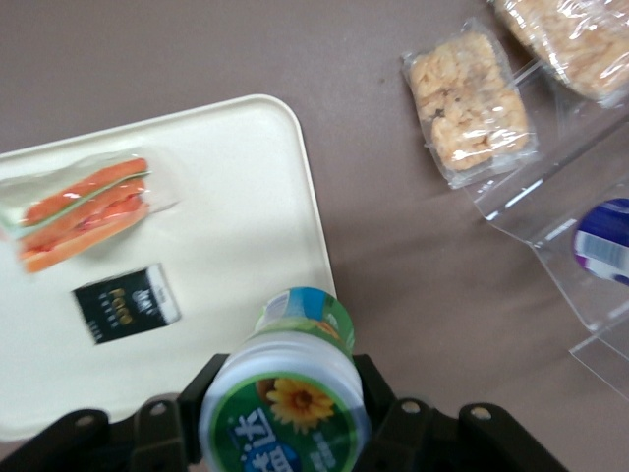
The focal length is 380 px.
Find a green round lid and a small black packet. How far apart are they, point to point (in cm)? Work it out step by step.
Green round lid: at (291, 393), depth ≈ 11.6 cm
Small black packet: at (126, 303), depth ≈ 32.5 cm
Difference across the image ≈ 15.8 cm
Depth difference = 32.5 - 11.6 = 20.9 cm
Straight-line distance = sqrt(difference across the image^2 + depth difference^2) = sqrt(15.8^2 + 20.9^2) = 26.2 cm
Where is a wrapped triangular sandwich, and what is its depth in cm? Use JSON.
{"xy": [84, 211], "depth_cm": 27.4}
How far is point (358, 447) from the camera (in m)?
0.117
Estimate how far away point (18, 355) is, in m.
0.374
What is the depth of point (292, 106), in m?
0.316
